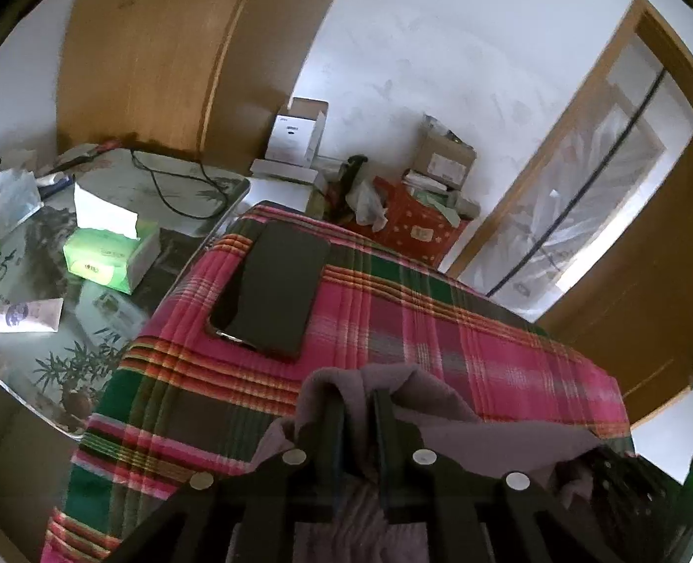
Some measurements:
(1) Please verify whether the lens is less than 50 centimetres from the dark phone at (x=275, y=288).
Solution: yes
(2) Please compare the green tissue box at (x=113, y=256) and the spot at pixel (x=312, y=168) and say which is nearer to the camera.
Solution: the green tissue box at (x=113, y=256)
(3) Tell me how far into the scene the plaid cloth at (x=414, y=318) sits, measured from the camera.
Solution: 31.1 centimetres
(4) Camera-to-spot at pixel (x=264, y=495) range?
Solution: 5.6 centimetres
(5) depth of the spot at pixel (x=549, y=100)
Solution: 80.4 centimetres
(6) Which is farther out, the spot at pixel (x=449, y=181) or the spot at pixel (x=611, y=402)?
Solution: the spot at pixel (x=449, y=181)
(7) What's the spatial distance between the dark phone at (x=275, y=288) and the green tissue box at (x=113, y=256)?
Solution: 24.2 centimetres
